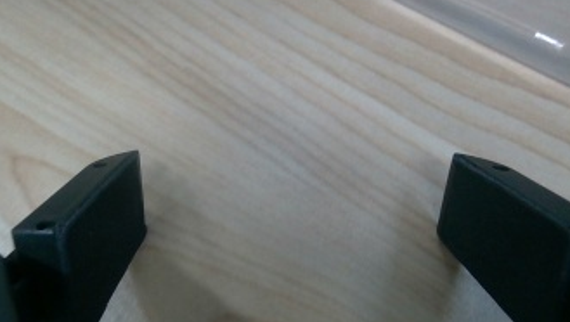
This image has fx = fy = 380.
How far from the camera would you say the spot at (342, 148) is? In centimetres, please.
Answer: About 13.9 centimetres from the camera.
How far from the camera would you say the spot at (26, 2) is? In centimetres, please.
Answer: About 16.0 centimetres from the camera.
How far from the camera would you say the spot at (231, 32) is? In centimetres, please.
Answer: About 15.9 centimetres from the camera.
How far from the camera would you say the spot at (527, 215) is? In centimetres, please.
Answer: About 7.4 centimetres from the camera.
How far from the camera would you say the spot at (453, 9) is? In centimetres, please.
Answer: About 16.5 centimetres from the camera.
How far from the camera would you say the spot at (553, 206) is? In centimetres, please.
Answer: About 7.2 centimetres from the camera.
